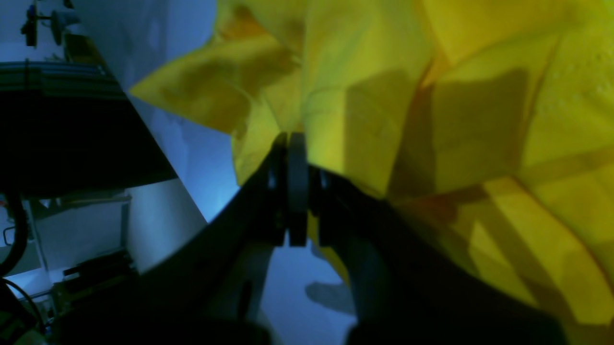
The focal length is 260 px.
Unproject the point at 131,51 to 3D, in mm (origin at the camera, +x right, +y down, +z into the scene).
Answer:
(-253, -176, 375)

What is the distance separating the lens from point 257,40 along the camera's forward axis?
0.515ft

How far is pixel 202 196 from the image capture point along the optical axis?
0.286 metres

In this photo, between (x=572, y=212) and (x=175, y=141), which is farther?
(x=175, y=141)

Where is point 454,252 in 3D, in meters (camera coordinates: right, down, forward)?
(0.070, 0.038, 0.124)

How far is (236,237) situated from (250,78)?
4.67 inches

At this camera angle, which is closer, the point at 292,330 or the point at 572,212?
the point at 572,212

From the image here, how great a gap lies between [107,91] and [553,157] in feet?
3.082

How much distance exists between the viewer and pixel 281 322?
22.3 cm

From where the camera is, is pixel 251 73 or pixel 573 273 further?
pixel 251 73

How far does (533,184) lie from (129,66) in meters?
0.481

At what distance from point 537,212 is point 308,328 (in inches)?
6.65

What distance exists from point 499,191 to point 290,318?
0.588 feet

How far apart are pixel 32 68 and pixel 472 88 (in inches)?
37.09

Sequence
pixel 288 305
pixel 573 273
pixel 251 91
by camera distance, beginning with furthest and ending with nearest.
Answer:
1. pixel 288 305
2. pixel 251 91
3. pixel 573 273

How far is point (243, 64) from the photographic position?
159mm

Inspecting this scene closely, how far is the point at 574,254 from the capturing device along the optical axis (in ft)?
0.316

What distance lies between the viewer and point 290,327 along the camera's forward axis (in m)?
0.215

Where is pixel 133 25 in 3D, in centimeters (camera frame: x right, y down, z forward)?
(-23.7, -20.2, 35.6)

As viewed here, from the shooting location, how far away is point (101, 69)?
73.2cm

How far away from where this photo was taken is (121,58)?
16.01 inches

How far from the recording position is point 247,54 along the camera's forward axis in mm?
158

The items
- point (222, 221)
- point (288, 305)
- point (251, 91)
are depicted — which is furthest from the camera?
point (288, 305)
